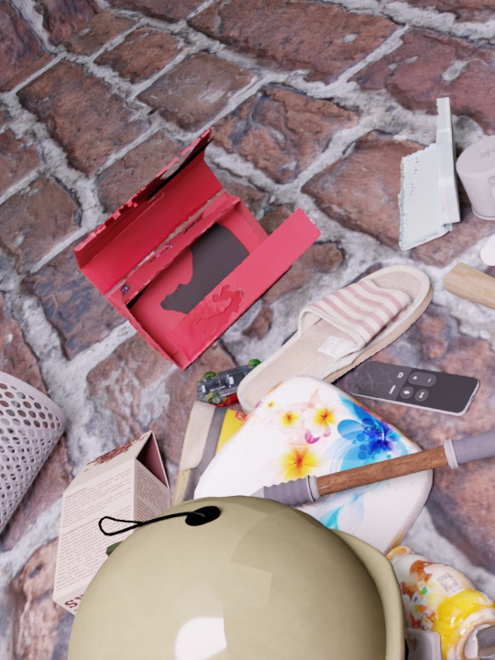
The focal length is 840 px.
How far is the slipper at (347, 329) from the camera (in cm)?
95.4
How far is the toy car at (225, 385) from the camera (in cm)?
100.0
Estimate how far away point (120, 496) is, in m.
0.886
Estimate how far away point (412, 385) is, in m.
0.883
